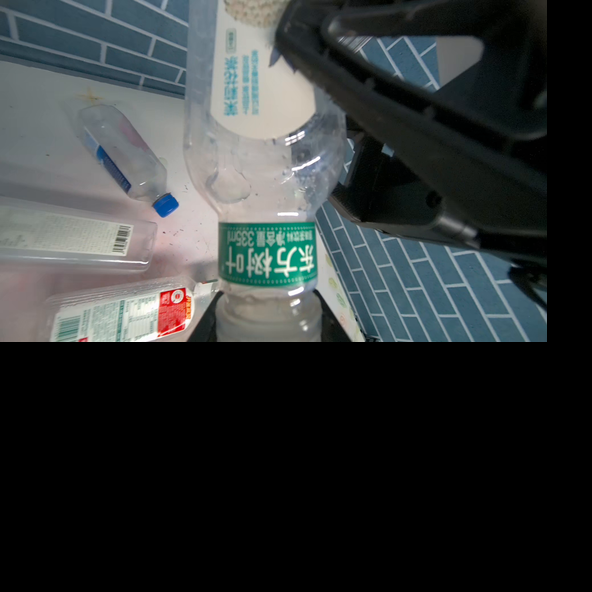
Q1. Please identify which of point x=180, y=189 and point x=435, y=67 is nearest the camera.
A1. That would be point x=180, y=189.

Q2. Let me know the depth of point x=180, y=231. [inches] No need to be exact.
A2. The depth is 12 inches.

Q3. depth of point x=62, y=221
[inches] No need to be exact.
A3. 8 inches or so.

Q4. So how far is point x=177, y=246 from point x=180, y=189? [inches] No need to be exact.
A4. That's roughly 4 inches.

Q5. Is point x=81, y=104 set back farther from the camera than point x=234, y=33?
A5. yes

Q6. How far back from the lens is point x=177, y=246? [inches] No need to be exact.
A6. Approximately 12 inches.

